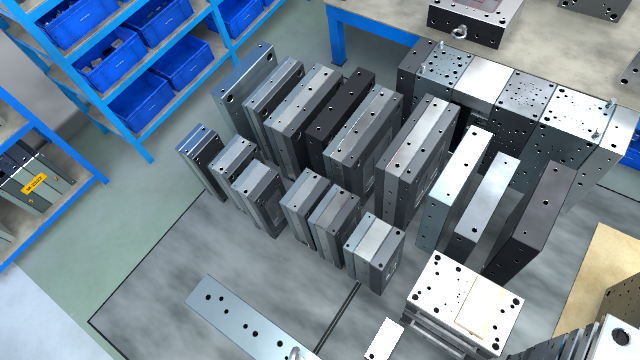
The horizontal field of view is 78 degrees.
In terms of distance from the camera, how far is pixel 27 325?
7.633ft

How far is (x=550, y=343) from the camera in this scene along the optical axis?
1.47 m

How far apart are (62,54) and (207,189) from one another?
105.1 centimetres

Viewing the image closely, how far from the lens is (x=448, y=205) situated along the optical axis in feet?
5.60

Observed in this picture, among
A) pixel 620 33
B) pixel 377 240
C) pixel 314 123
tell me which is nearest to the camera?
pixel 377 240

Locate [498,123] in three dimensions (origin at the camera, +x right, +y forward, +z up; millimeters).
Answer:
(925, 2059, 293)

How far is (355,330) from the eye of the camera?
210.4cm

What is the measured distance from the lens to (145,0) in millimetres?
2217

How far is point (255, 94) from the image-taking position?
2245mm

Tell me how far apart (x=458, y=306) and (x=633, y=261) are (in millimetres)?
1200

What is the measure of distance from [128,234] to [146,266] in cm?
27.9

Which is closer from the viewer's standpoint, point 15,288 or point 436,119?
point 436,119

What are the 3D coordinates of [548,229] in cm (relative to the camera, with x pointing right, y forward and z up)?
(93.0, 161.6, -20.1)

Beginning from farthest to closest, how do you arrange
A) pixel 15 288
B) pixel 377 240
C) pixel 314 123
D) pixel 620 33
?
pixel 15 288 → pixel 620 33 → pixel 314 123 → pixel 377 240

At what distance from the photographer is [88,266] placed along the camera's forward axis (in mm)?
2471

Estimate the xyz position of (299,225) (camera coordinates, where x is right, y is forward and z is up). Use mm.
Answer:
(-108, 2090, -239)

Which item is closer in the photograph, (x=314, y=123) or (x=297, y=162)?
(x=314, y=123)

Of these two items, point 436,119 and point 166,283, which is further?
point 166,283

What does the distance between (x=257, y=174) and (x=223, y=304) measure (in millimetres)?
716

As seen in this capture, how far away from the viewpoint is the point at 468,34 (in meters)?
2.27

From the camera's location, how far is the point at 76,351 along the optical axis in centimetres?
222.0

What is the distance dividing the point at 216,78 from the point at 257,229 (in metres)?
1.39

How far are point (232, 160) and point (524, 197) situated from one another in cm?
149.3
